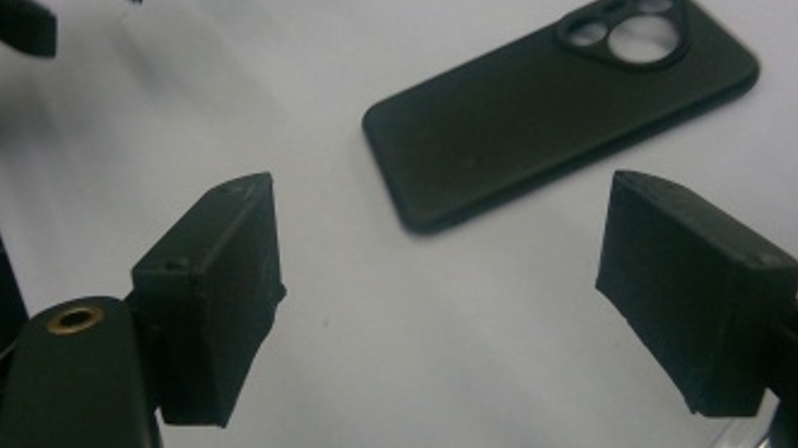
> Give the true size of the phone along its longest axis. Tell me briefly.
Around 16.5 cm long.
> Give me the depth of the phone. Tell me briefly.
Maybe 23.5 cm.
